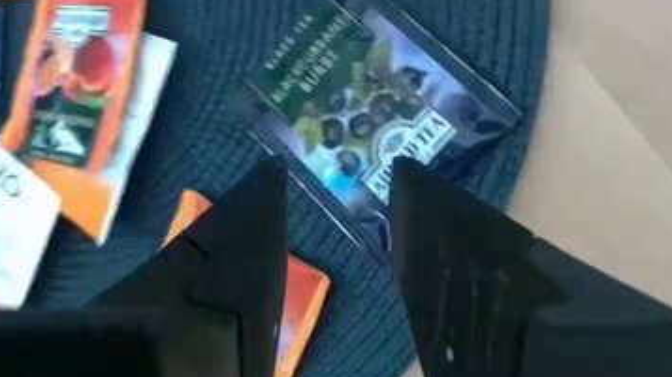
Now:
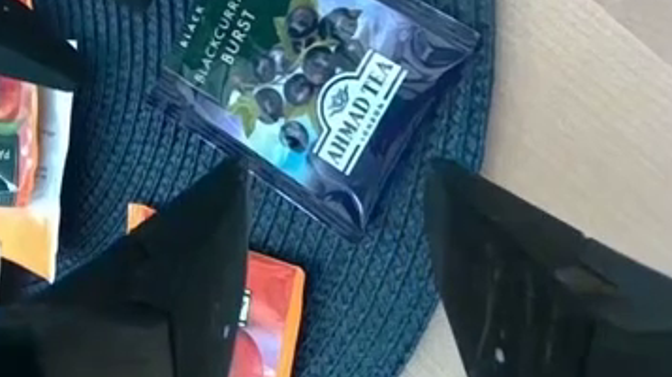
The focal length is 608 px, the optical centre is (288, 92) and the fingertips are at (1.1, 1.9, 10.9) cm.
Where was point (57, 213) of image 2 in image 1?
[122, 185]
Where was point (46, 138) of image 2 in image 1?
[127, 118]
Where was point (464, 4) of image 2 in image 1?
[513, 87]
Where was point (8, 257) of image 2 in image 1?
[66, 213]
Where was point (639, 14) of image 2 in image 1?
[653, 124]
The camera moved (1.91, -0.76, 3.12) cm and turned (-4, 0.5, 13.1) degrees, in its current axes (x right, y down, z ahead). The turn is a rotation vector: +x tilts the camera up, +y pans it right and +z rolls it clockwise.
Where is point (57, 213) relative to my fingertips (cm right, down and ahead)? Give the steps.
In image 1: (122, 185)
Lens distortion: small
Corrected for the turn = (122, 185) rotated by (4, -0.5, -13.1) degrees = (138, 178)
Shift in x = 138 − 57 = 81 px
Pixels from centre = 138 − 288 = -150 px
Depth = (focal length × move right − pixels from centre × move ahead) / shift = (608 × 1.91 − (-150) × 3.12) / 81 = (1161.28 − (-468)) / 81 = 1629.28 / 81 = 20.1 cm
Right of the camera = (x − centre x) × depth / focal length = (57 − 288) × 20.1 / 608 = -7.6 cm
Down from the camera = (y − centre y) × depth / focal length = (213 − 92) × 20.1 / 608 = 4.0 cm
Offset = (right, down, depth) − fingertips = (-7.6, 4.0, 20.1) − (1.1, 1.9, 10.9) = (-8.7, 2.1, 9.2) cm
Between the fingers? no
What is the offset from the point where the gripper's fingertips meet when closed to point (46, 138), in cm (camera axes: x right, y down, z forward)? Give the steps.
In image 1: (127, 118)
Lens distortion: small
Corrected for the turn = (127, 118) rotated by (4, -0.5, -13.1) degrees = (127, 112)
Shift in x = 127 − 46 = 81 px
Pixels from centre = 127 − 288 = -161 px
Depth = (focal length × move right − pixels from centre × move ahead) / shift = (608 × 1.91 − (-161) × 3.12) / 81 = (1161.28 − (-502.32)) / 81 = 1663.6 / 81 = 20.5 cm
Right of the camera = (x − centre x) × depth / focal length = (46 − 288) × 20.5 / 608 = -8.2 cm
Down from the camera = (y − centre y) × depth / focal length = (138 − 92) × 20.5 / 608 = 1.6 cm
Offset = (right, down, depth) − fingertips = (-8.2, 1.6, 20.5) − (1.1, 1.9, 10.9) = (-9.3, -0.3, 9.6) cm
Between the fingers? no
